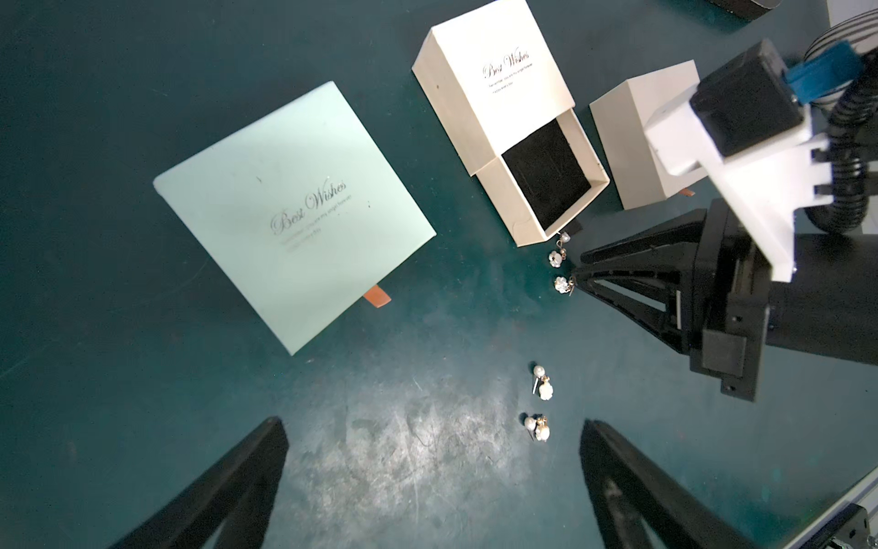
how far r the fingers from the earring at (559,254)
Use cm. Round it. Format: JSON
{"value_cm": 18}
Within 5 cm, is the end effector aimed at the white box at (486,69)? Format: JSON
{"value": false}
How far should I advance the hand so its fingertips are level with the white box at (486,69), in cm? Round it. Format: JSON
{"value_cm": 15}
